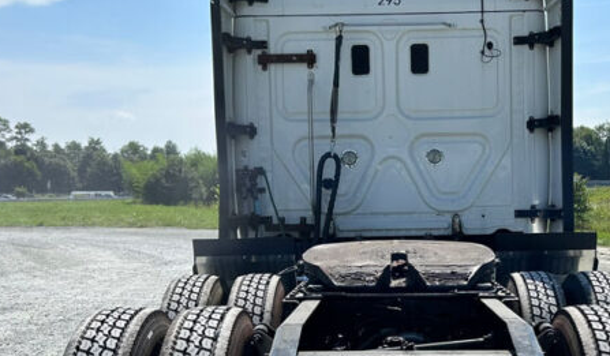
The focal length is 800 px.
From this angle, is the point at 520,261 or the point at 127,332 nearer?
the point at 127,332

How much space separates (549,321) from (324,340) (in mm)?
1205

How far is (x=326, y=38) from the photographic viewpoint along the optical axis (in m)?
6.09

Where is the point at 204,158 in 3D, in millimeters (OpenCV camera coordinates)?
(-9024, -1689, 73863)

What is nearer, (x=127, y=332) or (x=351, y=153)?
(x=127, y=332)

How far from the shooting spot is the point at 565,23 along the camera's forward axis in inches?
212

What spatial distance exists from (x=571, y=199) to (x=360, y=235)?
160cm

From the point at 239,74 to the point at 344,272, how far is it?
98.3 inches

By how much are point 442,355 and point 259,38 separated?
3790mm

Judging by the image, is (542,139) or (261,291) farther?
(542,139)

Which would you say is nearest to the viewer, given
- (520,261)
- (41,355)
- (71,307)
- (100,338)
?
(100,338)

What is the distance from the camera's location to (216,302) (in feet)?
17.4

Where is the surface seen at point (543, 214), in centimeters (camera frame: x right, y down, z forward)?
(179, 27, 585)

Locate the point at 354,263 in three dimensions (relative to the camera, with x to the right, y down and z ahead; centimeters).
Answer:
(26, 45, 416)

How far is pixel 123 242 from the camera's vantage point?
28537mm

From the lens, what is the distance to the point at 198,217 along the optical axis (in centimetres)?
4569

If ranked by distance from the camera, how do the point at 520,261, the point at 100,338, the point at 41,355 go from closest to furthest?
the point at 100,338, the point at 520,261, the point at 41,355

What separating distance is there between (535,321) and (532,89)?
7.53ft

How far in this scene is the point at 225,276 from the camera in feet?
18.5

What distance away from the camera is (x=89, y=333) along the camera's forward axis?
343 cm

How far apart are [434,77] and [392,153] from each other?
2.17 feet

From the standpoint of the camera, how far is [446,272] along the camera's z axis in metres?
3.99

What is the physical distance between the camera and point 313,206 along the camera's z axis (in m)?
6.10
